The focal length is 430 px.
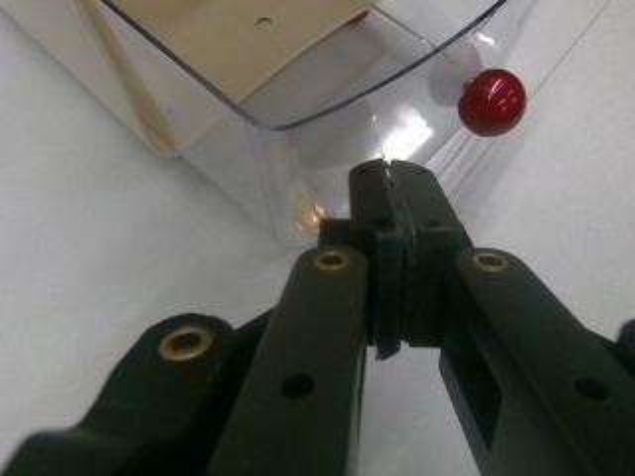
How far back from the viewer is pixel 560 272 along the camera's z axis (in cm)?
14.6

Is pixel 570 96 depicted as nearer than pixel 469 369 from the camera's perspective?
No

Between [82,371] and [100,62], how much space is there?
0.294 ft

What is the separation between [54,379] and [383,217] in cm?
11.4

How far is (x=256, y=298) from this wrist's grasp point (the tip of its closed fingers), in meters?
0.057

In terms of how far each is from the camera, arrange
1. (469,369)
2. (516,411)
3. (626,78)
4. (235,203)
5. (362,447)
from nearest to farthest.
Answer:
(516,411) < (469,369) < (362,447) < (235,203) < (626,78)

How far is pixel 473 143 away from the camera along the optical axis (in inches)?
6.59

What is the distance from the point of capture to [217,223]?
6.14 inches

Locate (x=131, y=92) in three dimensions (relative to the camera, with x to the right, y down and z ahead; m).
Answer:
(-0.048, -0.038, 0.118)

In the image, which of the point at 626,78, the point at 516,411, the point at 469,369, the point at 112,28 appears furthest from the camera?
the point at 626,78

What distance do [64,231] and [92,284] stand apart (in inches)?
0.90

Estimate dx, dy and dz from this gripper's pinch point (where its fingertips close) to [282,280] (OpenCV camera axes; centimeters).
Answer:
(-2.6, 1.9, 4.0)

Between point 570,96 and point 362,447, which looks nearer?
point 362,447

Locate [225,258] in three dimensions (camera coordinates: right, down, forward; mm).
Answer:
(-31, 7, 151)

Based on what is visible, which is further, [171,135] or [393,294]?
[171,135]

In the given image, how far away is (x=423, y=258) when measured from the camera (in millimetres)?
84

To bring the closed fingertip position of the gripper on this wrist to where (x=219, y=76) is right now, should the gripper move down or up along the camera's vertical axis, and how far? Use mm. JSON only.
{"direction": "up", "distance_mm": 53}

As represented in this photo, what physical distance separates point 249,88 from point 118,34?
0.059 metres

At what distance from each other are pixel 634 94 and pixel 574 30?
0.136ft

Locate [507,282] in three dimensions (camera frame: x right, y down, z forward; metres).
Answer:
(0.033, 0.008, 0.072)

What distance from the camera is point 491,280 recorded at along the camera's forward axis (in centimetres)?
7.2

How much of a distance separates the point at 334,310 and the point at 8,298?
0.128 m

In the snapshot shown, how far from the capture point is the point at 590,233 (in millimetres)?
152

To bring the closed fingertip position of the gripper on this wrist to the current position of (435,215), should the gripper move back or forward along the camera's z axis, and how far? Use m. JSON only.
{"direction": "back", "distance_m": 0.017}

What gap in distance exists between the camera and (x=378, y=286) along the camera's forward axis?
8.7 cm

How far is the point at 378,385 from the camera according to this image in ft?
0.437

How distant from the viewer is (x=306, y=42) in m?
0.164
